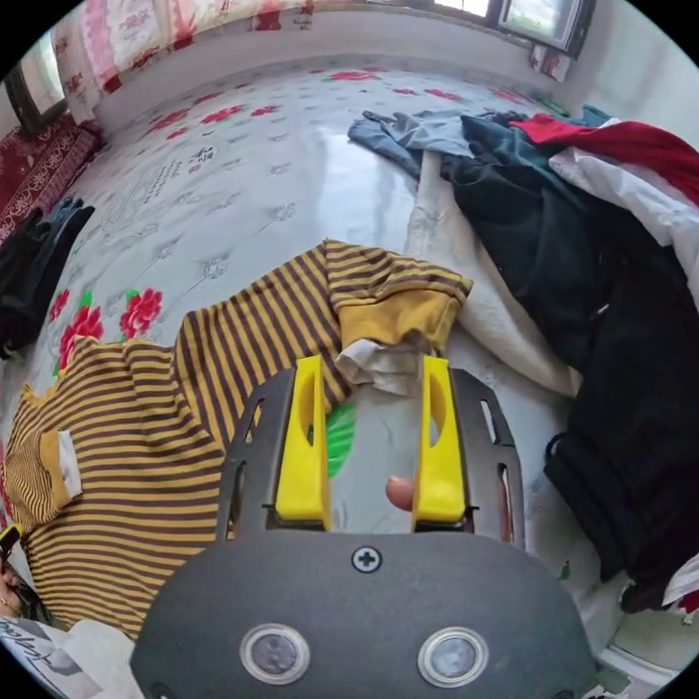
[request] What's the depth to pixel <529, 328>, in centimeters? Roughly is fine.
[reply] Approximately 26 centimeters.
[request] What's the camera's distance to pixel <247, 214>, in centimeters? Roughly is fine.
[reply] Around 39 centimeters.
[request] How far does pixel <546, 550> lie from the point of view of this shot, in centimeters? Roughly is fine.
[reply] Somewhere near 19 centimeters.
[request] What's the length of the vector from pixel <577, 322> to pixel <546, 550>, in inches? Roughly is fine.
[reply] I'd say 11 inches.
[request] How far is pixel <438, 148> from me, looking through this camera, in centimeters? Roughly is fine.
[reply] 34 centimeters, roughly.
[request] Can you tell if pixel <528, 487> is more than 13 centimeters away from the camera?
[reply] yes
